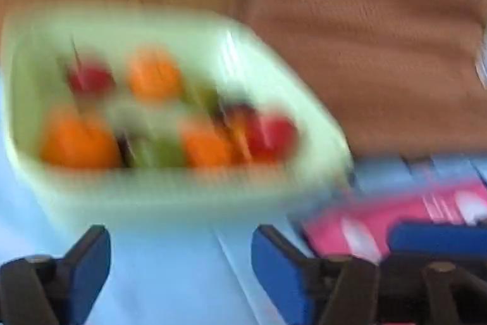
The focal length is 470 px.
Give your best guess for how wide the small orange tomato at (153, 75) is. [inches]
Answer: About 1.5 in.
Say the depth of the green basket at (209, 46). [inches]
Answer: 13.4 in, roughly.
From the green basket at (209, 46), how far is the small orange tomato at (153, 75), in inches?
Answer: ~2.1 in
